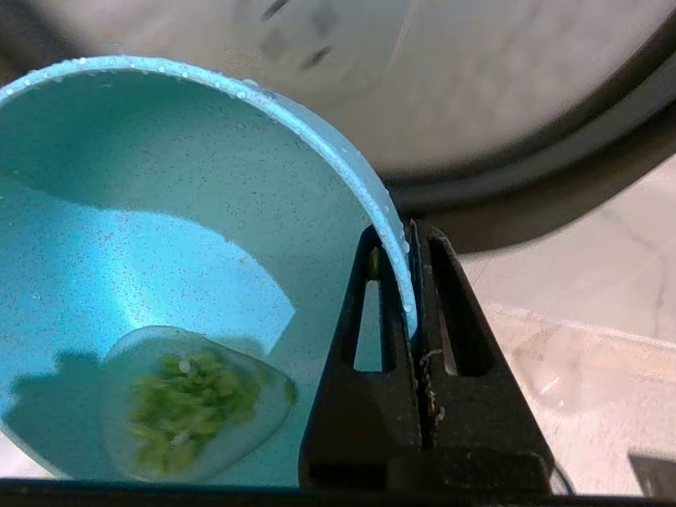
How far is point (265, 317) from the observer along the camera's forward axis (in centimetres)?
17.3

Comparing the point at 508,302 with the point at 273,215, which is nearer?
the point at 273,215

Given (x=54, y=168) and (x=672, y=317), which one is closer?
(x=54, y=168)

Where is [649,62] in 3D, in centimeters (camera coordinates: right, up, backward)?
(10.0, 6.2, -14.0)

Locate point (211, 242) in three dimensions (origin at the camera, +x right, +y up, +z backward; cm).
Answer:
(-4.6, 0.4, -16.8)

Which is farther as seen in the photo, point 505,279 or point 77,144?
point 505,279

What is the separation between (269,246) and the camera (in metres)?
0.16

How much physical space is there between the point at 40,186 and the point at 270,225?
7.0 centimetres

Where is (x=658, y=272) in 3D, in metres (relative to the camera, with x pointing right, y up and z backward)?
(0.280, -0.016, -0.380)

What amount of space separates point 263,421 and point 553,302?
34.0 centimetres

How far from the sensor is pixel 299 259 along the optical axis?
161 mm

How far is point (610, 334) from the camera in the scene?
43.1cm

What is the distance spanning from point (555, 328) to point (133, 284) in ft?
1.29

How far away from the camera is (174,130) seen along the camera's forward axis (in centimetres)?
13.8

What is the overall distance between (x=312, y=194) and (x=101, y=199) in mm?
72

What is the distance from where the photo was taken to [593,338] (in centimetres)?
43.5

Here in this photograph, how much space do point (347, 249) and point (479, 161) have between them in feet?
0.24

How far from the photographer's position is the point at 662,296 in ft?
1.29

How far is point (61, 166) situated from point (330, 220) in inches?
3.24

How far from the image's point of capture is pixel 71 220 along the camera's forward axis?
0.15 metres

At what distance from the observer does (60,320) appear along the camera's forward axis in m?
0.16
